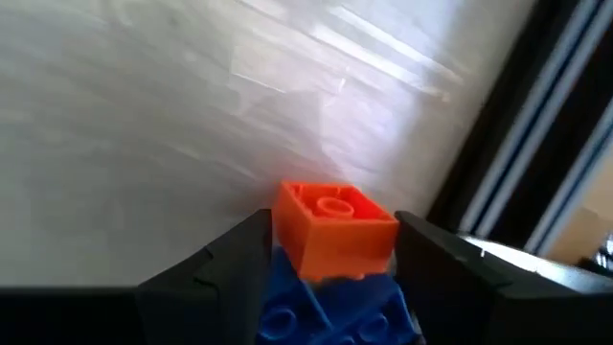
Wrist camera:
| distance camera to the blue block located at <326, 311> | 0.11 m. |
| which farther pixel <342, 78> or the orange block located at <334, 225> | Pixel <342, 78>. |
| viewer distance to pixel <195, 199> | 0.11 m. |
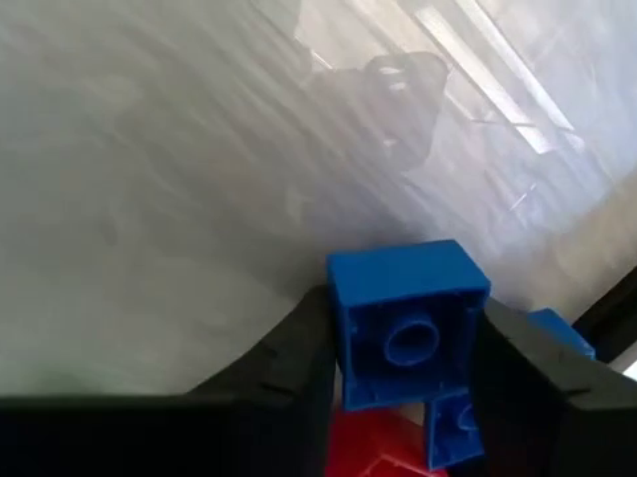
| distance camera to pixel <166, 57> | 0.08 m. |
| which farther the red block located at <377, 444> or the blue block located at <406, 319> | The red block. |
| viewer distance to pixel <593, 119> | 0.10 m. |
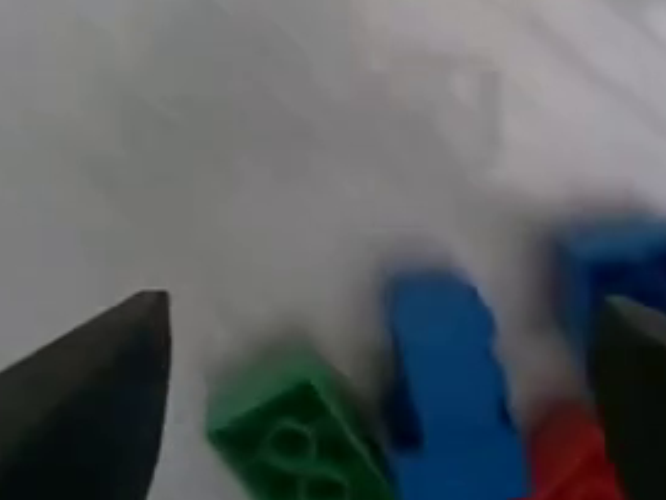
| distance camera to the green block located at <299, 459> | 0.21 m. |
| which farther pixel <91, 457> or pixel <564, 69> | Pixel <564, 69>. |
| viewer distance to pixel <130, 138> | 0.21 m. |
